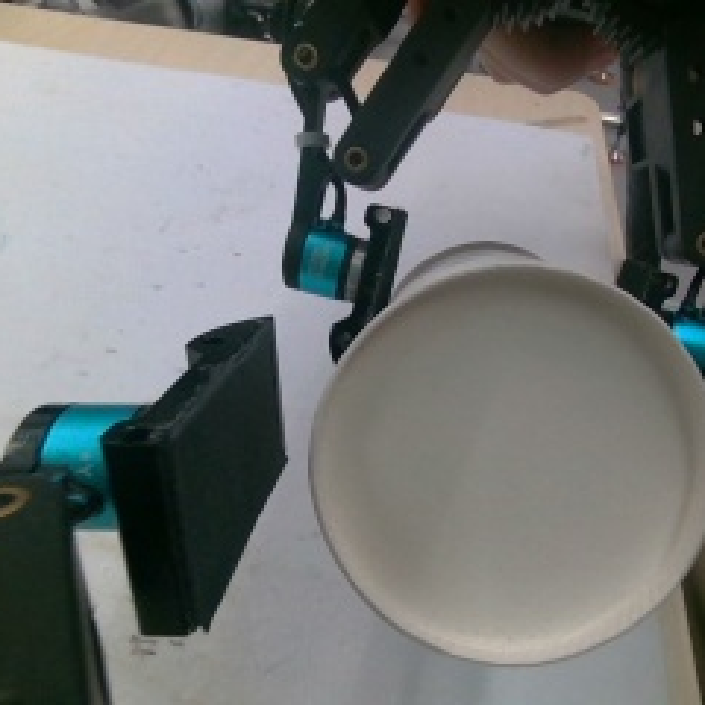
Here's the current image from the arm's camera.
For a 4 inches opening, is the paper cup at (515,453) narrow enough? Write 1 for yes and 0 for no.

1

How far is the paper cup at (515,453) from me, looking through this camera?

3.2 inches

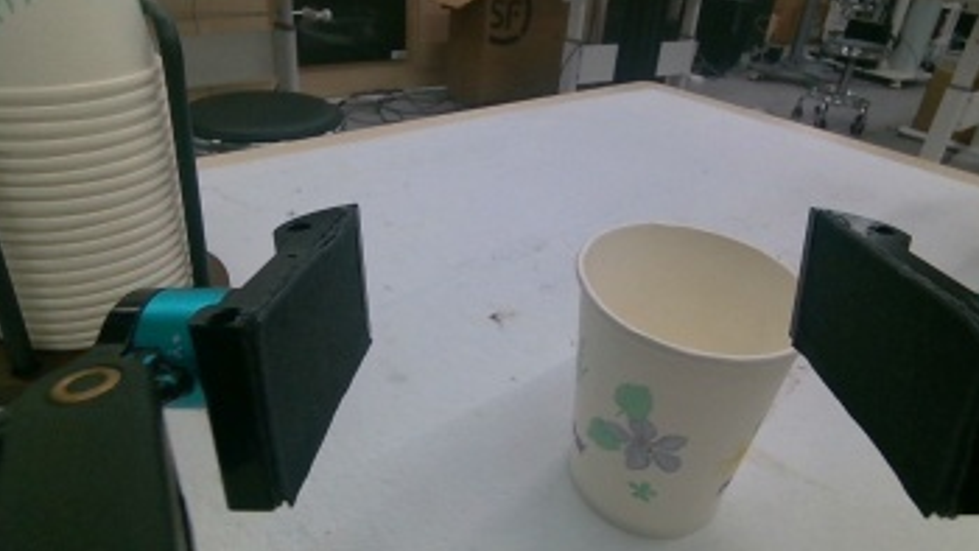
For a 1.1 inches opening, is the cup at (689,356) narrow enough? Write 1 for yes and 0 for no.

0

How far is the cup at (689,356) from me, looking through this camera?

5.9 inches

